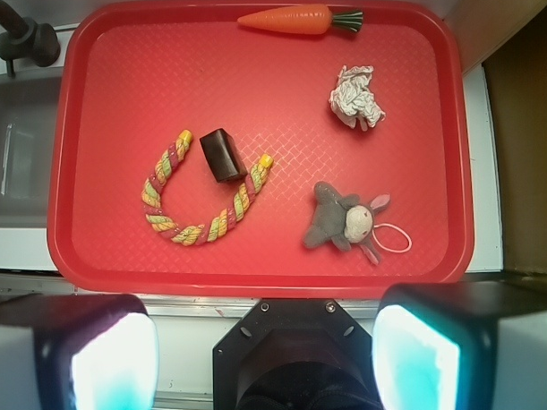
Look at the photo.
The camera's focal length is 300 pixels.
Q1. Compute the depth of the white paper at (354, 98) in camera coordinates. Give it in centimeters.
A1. About 26.6 centimetres from the camera.

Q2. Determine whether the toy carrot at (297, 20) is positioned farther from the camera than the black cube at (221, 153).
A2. Yep

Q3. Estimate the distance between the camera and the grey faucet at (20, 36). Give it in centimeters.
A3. Depth: 25.5 centimetres.

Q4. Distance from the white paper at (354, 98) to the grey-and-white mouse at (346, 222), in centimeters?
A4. It comes to 11.2 centimetres.

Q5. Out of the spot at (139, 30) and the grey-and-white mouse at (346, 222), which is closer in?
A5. The grey-and-white mouse at (346, 222).

